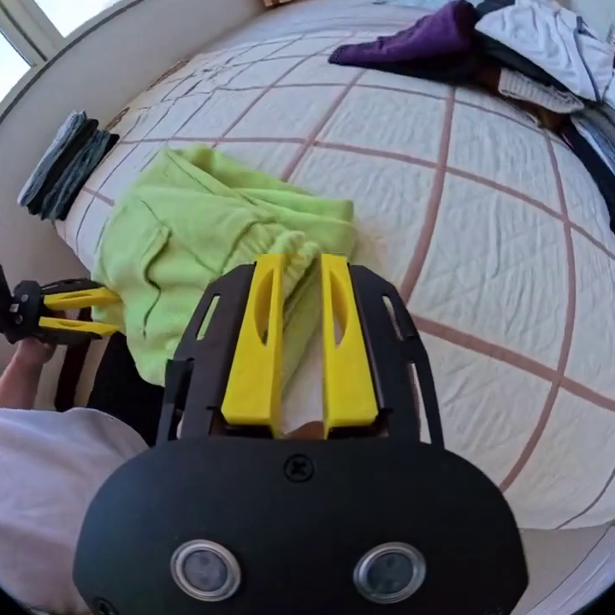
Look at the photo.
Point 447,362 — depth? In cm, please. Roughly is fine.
18 cm from the camera.
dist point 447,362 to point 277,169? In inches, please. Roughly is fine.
12 in or so.
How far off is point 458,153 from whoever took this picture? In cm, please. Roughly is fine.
It's about 23 cm away.
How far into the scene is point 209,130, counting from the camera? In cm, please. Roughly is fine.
Roughly 36 cm from the viewpoint.
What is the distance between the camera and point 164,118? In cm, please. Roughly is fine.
46 cm or so.
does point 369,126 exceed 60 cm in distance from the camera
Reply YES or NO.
NO
